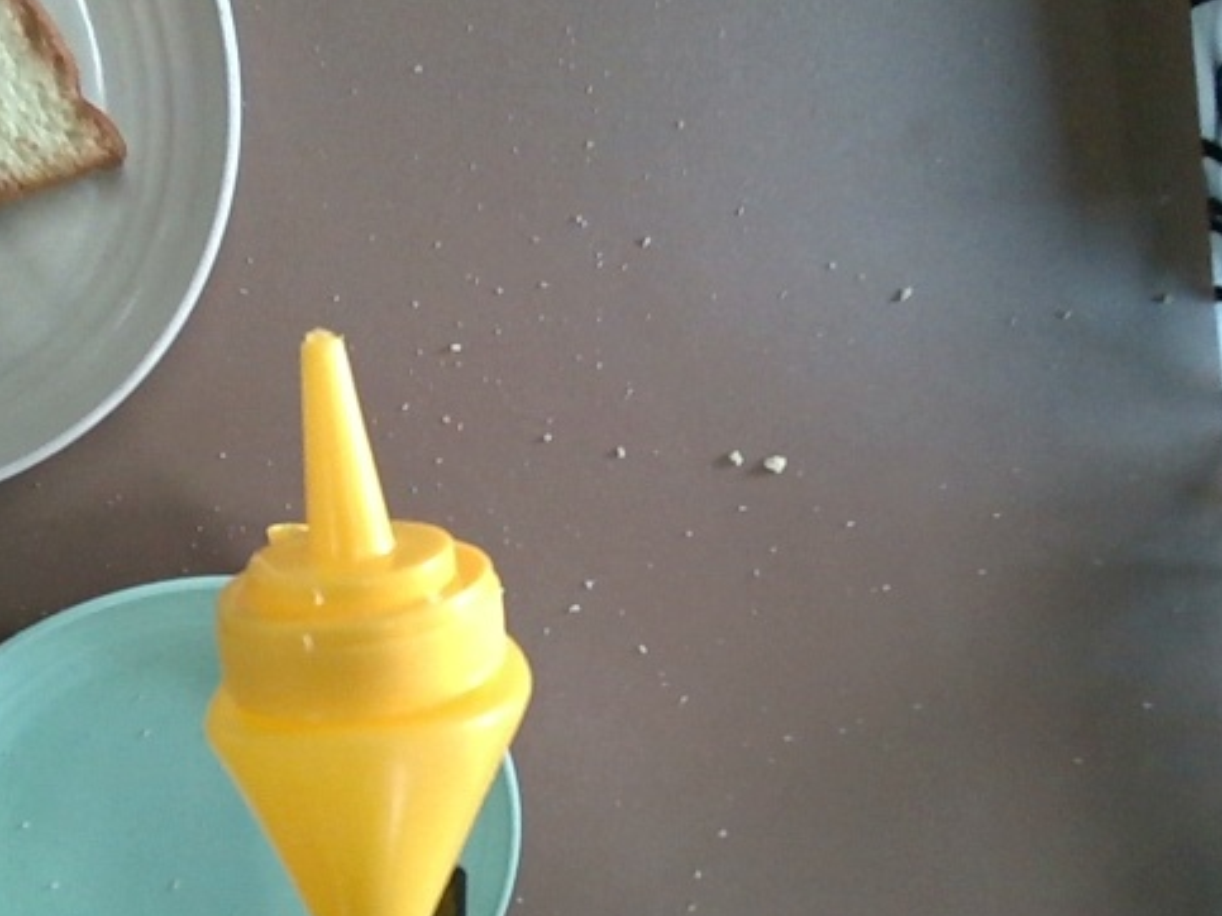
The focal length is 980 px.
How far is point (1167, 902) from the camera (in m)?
0.54
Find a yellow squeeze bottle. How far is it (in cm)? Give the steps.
Pixel: (370, 702)
Edge pixels: (209, 715), (486, 789)
Apparent span = √((486 - 209)² + (789 - 715)²) = 287 px
Real span ≈ 3.6 cm
Depth = focal length · real span / apparent span = 980 · 3.6 / 287 = 12.3 cm
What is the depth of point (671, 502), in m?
0.34
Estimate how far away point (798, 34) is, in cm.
30.8
